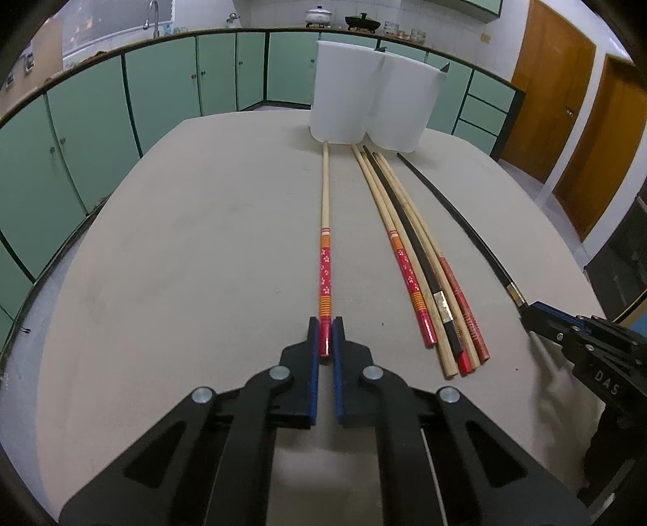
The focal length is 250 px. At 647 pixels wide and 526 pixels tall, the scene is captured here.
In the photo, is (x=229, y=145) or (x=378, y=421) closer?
(x=378, y=421)

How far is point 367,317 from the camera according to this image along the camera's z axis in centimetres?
13.7

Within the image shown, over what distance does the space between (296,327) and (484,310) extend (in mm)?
129

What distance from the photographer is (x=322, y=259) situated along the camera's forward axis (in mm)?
156

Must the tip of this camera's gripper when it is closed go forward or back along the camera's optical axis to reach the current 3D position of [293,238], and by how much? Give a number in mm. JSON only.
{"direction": "forward", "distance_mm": 38}

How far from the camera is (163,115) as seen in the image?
966 mm

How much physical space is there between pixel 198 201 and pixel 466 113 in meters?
2.05

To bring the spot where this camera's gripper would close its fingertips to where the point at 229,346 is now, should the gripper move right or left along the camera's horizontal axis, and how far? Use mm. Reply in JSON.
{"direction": "left", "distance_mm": 49}

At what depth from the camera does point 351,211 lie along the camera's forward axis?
193mm

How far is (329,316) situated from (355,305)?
1.9cm

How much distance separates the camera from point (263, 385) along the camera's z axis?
69 millimetres

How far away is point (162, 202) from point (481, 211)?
0.32 m

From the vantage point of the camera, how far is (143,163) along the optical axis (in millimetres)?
225

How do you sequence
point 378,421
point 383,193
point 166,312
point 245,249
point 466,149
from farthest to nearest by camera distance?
point 466,149
point 383,193
point 245,249
point 166,312
point 378,421

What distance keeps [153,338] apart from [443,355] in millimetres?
164

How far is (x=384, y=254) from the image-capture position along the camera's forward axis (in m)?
0.17

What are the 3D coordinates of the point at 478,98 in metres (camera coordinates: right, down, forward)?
(1.158, -1.257, 1.285)

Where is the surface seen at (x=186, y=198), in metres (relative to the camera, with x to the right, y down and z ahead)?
(-0.120, -0.058, 0.186)

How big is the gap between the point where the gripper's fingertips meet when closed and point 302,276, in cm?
3.6

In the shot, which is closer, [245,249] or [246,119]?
[245,249]

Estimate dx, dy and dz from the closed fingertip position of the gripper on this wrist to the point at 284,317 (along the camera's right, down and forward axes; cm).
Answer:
(-2.2, -0.7, 0.1)

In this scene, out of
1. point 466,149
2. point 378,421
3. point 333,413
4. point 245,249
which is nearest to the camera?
point 378,421

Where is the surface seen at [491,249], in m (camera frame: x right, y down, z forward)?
(0.151, -0.014, 0.188)

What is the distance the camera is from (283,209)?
7.30 inches

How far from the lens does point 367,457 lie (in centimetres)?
8.9

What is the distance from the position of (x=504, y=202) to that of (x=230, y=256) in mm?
318

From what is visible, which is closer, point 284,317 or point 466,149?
point 284,317
